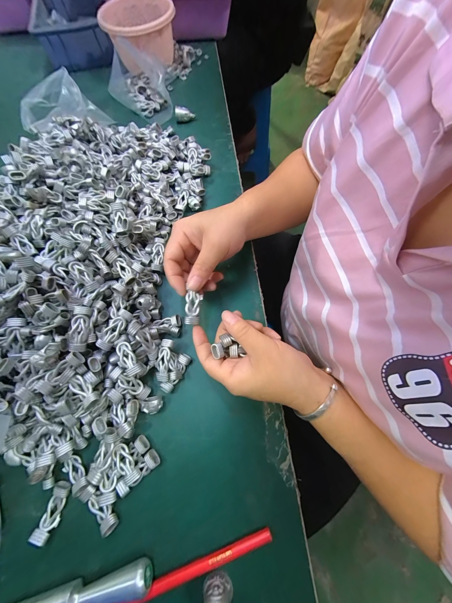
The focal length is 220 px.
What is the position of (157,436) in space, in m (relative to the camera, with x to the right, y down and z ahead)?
(-0.074, 0.145, 0.236)

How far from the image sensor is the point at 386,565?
0.78 m

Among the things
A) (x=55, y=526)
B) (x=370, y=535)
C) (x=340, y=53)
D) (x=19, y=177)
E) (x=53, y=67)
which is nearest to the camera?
(x=55, y=526)

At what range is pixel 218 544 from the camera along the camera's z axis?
0.20m

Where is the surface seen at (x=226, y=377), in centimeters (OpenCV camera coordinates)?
(0.0, 7.2, 20.7)

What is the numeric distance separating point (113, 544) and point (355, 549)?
3.325 feet

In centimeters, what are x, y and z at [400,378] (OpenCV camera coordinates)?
(11.9, 5.3, 15.0)

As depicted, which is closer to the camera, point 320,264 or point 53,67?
point 320,264

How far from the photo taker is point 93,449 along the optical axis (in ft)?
0.76

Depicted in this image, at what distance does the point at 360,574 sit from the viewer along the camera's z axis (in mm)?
751

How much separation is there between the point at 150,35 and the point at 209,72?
13.6cm

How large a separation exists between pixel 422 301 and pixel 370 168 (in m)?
0.12

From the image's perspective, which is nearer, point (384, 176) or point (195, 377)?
point (384, 176)

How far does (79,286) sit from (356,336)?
28.9cm

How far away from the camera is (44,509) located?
211 mm

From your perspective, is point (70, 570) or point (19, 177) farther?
point (19, 177)

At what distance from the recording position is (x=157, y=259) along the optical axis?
0.965 feet

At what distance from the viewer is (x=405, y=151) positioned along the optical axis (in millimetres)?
163

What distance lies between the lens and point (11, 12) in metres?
0.55

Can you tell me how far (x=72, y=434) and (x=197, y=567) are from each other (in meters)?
0.17

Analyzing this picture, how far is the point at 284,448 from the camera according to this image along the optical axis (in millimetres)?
229

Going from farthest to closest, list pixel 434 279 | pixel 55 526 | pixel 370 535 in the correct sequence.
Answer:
pixel 370 535 > pixel 55 526 > pixel 434 279

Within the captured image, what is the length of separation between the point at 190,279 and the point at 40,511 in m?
0.27
